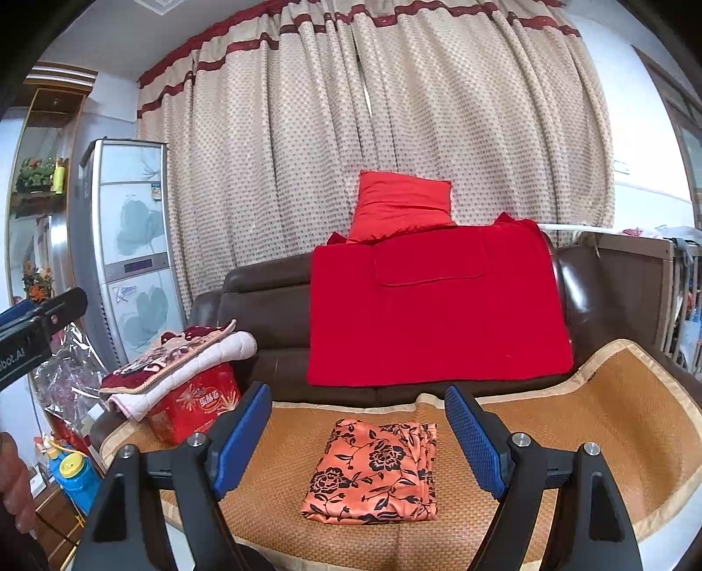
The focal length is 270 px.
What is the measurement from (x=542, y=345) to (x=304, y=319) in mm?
821

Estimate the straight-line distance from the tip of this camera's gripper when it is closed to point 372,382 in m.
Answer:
0.721

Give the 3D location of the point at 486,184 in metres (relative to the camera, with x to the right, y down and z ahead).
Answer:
(0.599, -0.569, 1.040)

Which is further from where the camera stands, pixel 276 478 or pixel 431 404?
pixel 431 404

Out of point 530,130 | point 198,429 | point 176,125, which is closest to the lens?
point 198,429

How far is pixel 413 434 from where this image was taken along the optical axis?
0.511 metres

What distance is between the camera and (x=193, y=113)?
3.548 ft

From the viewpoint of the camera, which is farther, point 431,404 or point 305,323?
point 305,323

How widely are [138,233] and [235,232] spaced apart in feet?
1.867

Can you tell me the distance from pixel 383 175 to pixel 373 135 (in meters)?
0.218

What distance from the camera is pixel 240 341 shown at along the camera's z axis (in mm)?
854

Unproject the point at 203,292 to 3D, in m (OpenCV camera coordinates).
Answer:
(-0.863, -0.092, 1.368)

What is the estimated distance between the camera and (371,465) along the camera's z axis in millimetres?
468

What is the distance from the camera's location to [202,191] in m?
1.191

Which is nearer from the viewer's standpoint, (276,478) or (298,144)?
(276,478)

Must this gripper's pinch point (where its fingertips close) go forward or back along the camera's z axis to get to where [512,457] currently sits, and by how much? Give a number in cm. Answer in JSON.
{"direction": "back", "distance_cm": 6.2}

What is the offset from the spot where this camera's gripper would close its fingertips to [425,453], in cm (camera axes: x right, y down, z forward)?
(13.8, 24.8, 33.9)

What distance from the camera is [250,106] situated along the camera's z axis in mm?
1047

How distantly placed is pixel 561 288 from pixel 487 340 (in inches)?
14.55

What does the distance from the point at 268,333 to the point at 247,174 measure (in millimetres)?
796

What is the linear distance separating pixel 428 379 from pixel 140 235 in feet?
4.936

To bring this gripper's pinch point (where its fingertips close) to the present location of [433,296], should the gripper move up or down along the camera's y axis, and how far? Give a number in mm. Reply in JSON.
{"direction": "up", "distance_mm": 77}

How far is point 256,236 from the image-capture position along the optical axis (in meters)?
1.229

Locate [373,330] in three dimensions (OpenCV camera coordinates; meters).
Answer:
(0.059, 0.069, 0.870)

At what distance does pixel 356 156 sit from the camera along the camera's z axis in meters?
1.085

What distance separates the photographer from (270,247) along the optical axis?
1.229m

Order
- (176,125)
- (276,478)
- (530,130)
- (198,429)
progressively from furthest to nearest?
(176,125), (530,130), (198,429), (276,478)
